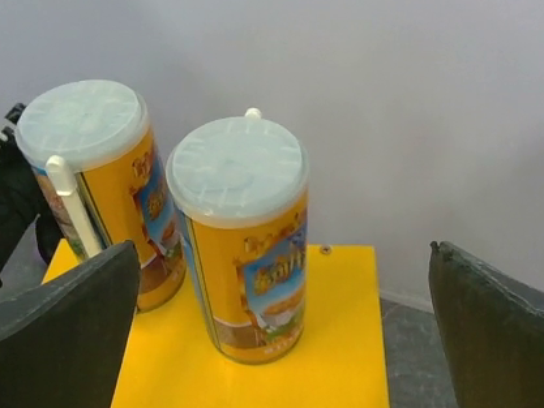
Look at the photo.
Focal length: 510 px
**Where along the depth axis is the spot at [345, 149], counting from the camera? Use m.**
0.595 m

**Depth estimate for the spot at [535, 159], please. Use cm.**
51.2 cm

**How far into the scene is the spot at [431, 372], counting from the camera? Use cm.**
66.8 cm

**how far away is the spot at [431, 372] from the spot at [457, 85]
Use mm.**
385 mm

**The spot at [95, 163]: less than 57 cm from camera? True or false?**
true

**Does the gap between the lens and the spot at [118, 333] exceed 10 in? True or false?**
false

